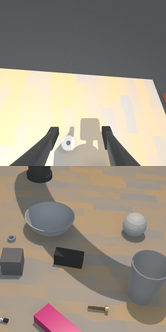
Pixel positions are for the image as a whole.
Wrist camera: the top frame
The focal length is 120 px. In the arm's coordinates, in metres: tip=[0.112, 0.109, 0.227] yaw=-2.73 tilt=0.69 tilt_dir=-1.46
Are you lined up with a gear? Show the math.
Gear: at (71, 144)
Spot straight below the gripper: (66, 143)
Offset right in the image ≈ 0.013 m
Offset up in the image ≈ -0.002 m
Image right, in the arm's axes = (cos(yaw), sin(yaw)) = (cos(-2.73), sin(-2.73)) = (-0.916, -0.400)
Image up, in the arm's axes = (-sin(yaw), cos(yaw)) = (0.400, -0.916)
Move = offset right · image right + offset up · image up = 0.013 · (-0.916, -0.400) + (-0.002) · (0.400, -0.916) = (-0.013, -0.003) m
New position = tip + move = (0.112, 0.109) + (-0.013, -0.003) = (0.099, 0.106) m
Length of the move = √((-0.013)² + (-0.003)²) = 0.013 m
Lined up (within 0.02 m)? 0.013 < 0.02, so yes
